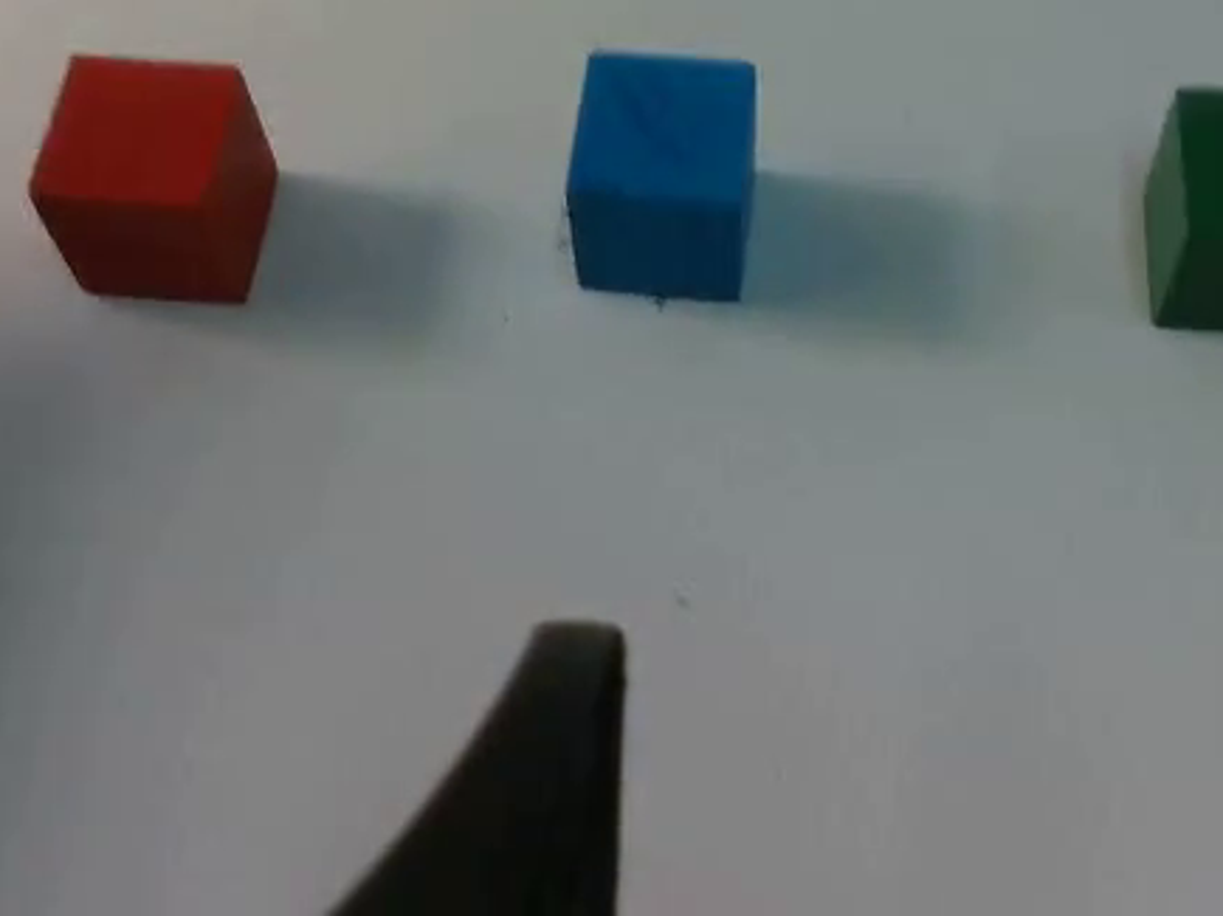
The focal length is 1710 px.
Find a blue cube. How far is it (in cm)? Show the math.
Position in the image: (660, 153)
Opposite edges: (652, 294), (669, 57)
Apparent size = sqrt((669 - 652)**2 + (294 - 57)**2) = 238 px
True size ~ 7.0 cm
Distance = focal length * true size / apparent size = 1710 * 7.0 / 238 = 50.3 cm
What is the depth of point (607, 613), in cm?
45.9
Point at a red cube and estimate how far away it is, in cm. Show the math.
Position in the image: (153, 176)
Opposite edges: (36, 171), (275, 188)
Apparent size = sqrt((275 - 36)**2 + (188 - 171)**2) = 240 px
True size ~ 7.1 cm
Distance = focal length * true size / apparent size = 1710 * 7.1 / 240 = 50.6 cm
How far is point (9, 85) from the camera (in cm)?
56.2
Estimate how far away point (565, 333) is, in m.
0.51
